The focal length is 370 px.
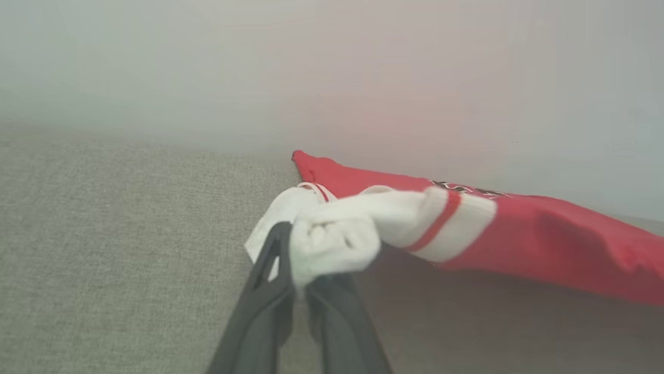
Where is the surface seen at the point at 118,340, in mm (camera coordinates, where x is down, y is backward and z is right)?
(69, -155, -96)

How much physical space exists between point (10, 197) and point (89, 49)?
0.186 metres

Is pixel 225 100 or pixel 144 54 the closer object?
pixel 144 54

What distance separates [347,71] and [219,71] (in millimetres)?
130

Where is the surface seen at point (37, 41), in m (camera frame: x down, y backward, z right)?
(-0.133, -0.318, -0.268)

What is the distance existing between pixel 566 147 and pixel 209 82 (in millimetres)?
459

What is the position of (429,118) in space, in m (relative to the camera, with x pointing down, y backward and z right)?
(-0.080, -0.439, 0.113)

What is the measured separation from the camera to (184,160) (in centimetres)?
28.4

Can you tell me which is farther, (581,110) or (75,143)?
(581,110)

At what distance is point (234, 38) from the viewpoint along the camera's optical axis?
0.350m

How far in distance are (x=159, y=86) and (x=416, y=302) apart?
0.313 m

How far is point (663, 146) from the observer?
1.762 ft

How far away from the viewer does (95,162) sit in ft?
0.829

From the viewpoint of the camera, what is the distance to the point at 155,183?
0.822 feet

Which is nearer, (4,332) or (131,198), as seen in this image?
(4,332)

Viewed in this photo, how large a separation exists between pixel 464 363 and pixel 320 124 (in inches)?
11.44

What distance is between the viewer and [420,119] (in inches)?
17.28

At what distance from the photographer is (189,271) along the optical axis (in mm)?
196

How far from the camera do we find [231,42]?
1.150 ft

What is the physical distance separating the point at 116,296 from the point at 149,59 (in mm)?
255

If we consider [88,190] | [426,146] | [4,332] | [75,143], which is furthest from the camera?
[426,146]

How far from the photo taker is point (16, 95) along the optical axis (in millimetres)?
340

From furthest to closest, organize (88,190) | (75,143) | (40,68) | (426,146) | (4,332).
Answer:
(426,146) → (40,68) → (75,143) → (88,190) → (4,332)
